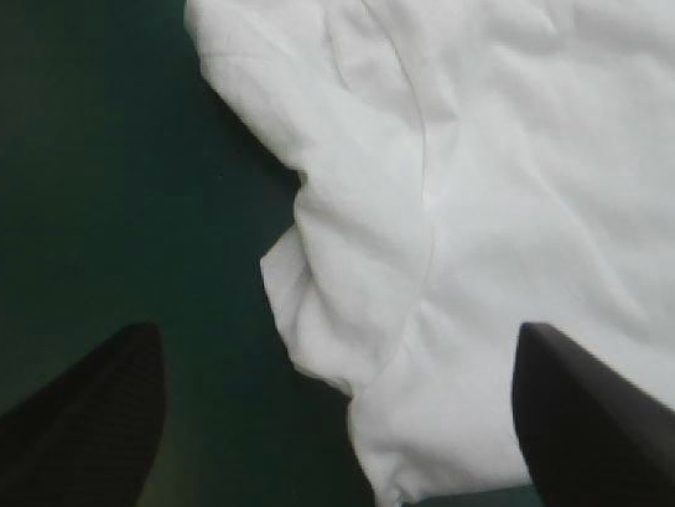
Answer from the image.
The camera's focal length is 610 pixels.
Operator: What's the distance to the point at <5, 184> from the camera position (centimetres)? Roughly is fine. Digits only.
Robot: 27
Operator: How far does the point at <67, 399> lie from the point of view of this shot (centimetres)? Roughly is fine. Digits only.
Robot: 9
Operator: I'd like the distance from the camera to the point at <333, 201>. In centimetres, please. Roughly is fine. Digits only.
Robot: 22
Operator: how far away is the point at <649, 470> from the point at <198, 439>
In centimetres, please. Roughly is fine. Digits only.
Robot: 20
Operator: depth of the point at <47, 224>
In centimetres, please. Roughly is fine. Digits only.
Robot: 26
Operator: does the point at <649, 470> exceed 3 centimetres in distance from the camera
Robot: Yep.
